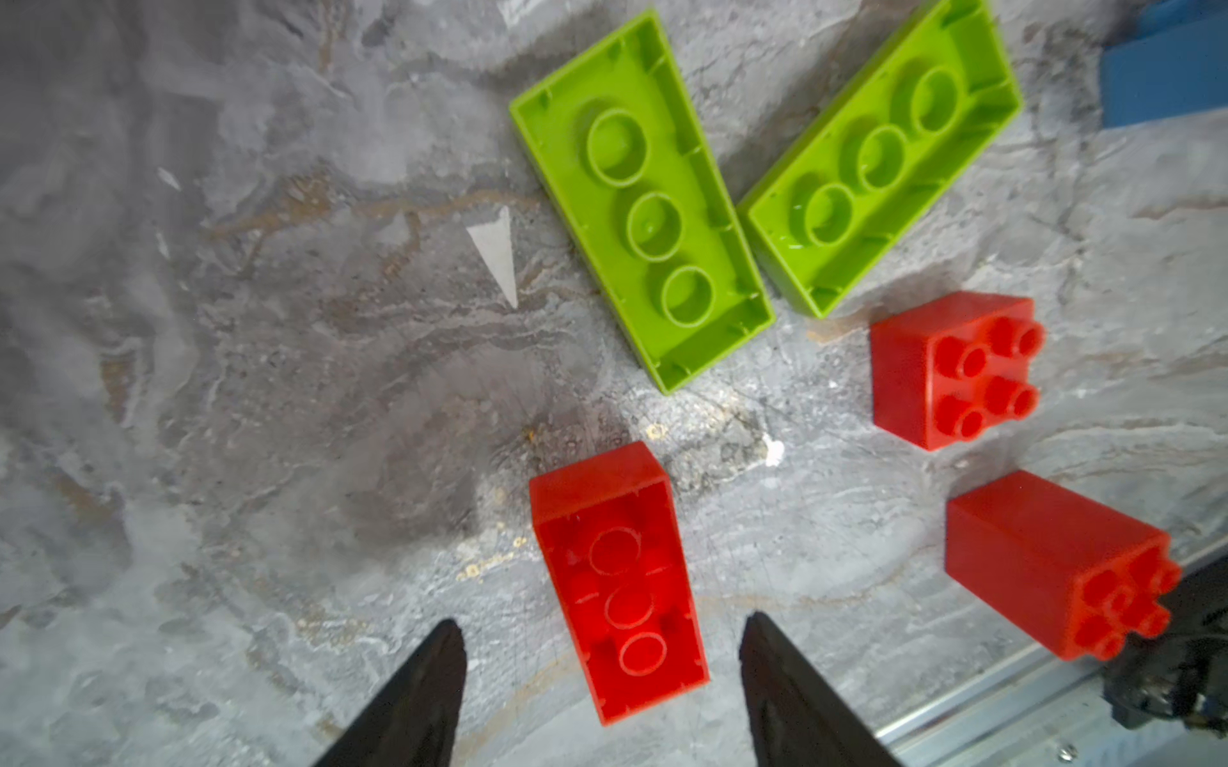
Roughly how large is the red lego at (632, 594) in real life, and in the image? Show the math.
Physical size ≈ 6.5 cm
Edge pixels: (586, 460), (668, 697)
Size in pixels = √((668 − 586)² + (697 − 460)²) = 251 px
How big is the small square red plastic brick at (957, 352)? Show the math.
Physical size ≈ 3.8 cm
Edge pixels: (955, 293), (962, 440)
Size in pixels = √((962 − 955)² + (440 − 293)²) = 147 px
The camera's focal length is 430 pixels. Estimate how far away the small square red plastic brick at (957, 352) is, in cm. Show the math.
Depth = focal length × physical size ÷ size in pixels = 430 × 3.8 ÷ 147 = 11.1 cm
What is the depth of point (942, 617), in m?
0.167
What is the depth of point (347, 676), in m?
0.119
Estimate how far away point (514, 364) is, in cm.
10.3
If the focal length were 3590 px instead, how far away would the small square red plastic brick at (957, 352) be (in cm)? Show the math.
Depth = focal length × physical size ÷ size in pixels = 3590 × 3.8 ÷ 147 = 92.8 cm
